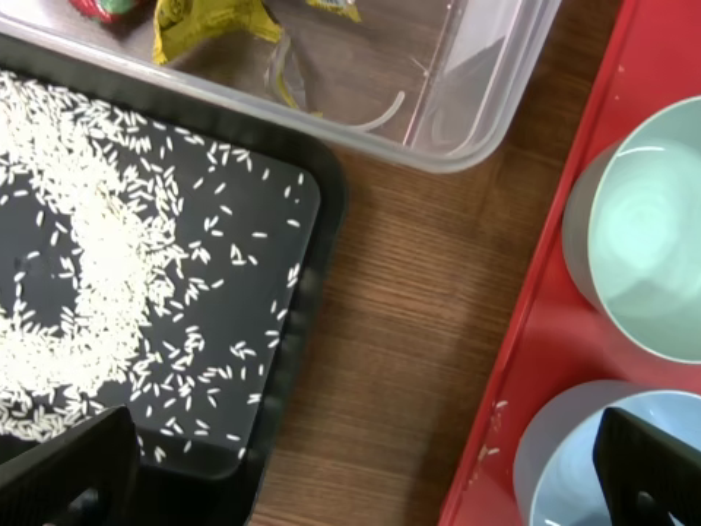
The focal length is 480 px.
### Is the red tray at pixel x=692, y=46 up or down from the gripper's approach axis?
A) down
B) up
B

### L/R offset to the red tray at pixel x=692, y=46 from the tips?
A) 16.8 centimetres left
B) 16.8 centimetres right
B

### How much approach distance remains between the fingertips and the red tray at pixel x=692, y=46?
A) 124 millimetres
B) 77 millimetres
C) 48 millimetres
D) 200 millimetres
D

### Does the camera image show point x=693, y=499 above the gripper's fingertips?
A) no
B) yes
A

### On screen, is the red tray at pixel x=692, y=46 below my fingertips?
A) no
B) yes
A

